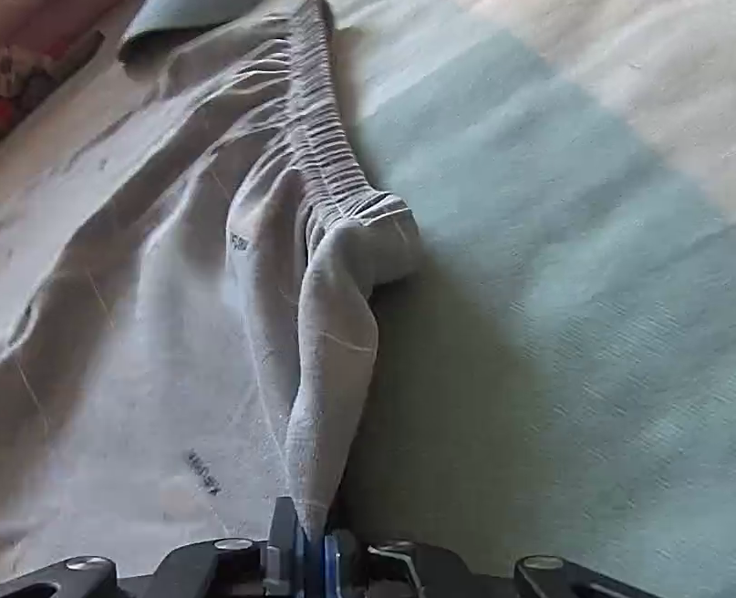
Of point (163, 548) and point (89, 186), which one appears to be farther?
point (89, 186)

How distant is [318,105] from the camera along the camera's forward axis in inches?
10.88

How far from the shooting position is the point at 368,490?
0.160 m

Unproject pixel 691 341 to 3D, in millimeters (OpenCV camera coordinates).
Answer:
(72, 8, 139)

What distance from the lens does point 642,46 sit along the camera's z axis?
208 millimetres

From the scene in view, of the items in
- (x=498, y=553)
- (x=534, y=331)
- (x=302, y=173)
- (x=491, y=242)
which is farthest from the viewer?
(x=302, y=173)

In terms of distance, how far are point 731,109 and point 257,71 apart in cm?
22.7

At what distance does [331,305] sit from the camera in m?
0.159

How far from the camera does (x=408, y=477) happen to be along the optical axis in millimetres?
158

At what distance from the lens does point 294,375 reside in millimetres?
173

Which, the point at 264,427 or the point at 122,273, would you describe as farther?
the point at 122,273

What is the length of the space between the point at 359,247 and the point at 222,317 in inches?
2.95

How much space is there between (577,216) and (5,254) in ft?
1.228

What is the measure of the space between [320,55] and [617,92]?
0.157 metres

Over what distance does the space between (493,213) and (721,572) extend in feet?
0.395

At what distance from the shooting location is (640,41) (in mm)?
210

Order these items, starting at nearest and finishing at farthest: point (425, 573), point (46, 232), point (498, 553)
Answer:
point (425, 573)
point (498, 553)
point (46, 232)

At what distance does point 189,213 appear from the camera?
26.9 cm

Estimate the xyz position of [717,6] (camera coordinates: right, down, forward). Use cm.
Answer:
(12.4, -10.5, 20.1)

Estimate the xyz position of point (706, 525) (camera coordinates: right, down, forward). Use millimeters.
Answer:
(66, 42, 114)

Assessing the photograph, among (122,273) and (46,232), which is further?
(46,232)

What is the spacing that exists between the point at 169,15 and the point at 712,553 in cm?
48.7

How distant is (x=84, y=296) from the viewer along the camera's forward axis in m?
0.277
